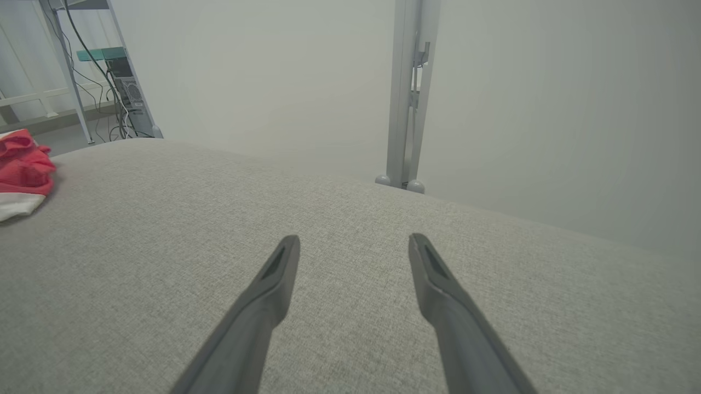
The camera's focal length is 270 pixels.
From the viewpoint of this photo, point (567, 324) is 5.8 in away.
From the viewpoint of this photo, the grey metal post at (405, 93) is 19.6 in away.
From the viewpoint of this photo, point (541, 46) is 14.6 in away.
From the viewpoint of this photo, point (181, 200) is 10.5 in away.
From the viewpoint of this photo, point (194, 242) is 8.2 in away.
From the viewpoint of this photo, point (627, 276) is 7.3 in away.
